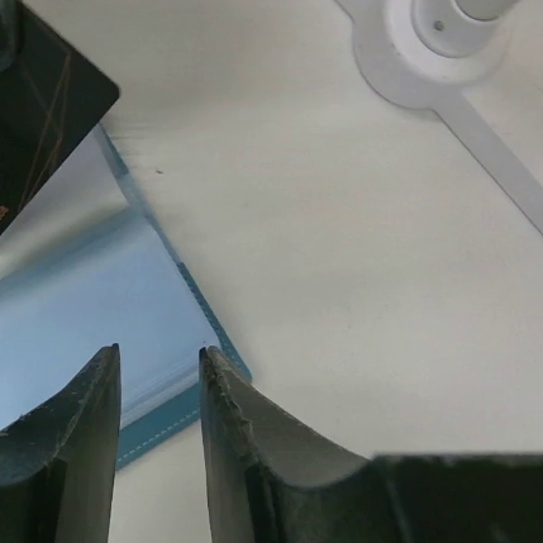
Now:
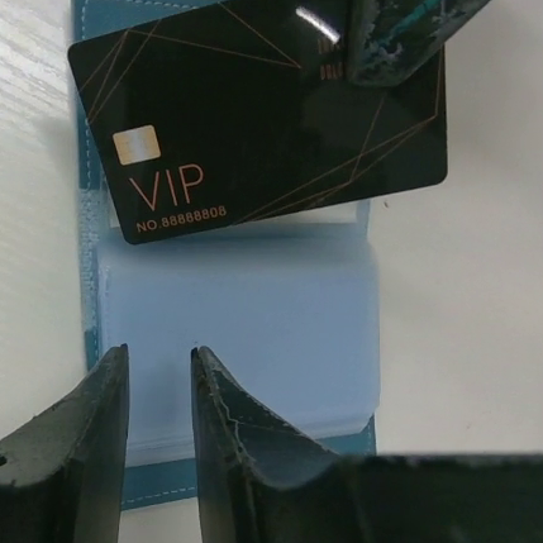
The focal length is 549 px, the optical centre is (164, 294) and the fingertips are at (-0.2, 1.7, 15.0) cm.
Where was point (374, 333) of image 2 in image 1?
[185, 285]
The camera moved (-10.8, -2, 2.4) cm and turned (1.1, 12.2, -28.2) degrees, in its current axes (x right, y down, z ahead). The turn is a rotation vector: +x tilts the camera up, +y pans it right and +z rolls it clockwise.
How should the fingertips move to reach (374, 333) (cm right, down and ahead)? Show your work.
In image 1: (185, 285)
Lens distortion: small
Corrected for the turn = (185, 285) rotated by (-1.1, -12.2, 28.2) degrees = (71, 278)
Shift in x = 71 - 374 = -303 px
Pixels from centre = 71 - 164 = -93 px
Depth = (focal length × move right - pixels from centre × move ahead) / shift = (549 × (-10.8) - (-93) × 2.4) / (-303) = (-5929.2 - (-223.2)) / (-303) = -5706 / (-303) = 18.8 cm
Right of the camera = (x - centre x) × depth / focal length = (374 - 164) × 18.8 / 549 = 7.2 cm
Down from the camera = (y - centre y) × depth / focal length = (333 - 294) × 18.8 / 549 = 1.3 cm
From the fingertips = (right, down, depth) - fingertips = (7.2, 1.3, 18.8) - (-0.2, 1.7, 15.0) = (7.4, -0.4, 3.8) cm
Between the fingers? no
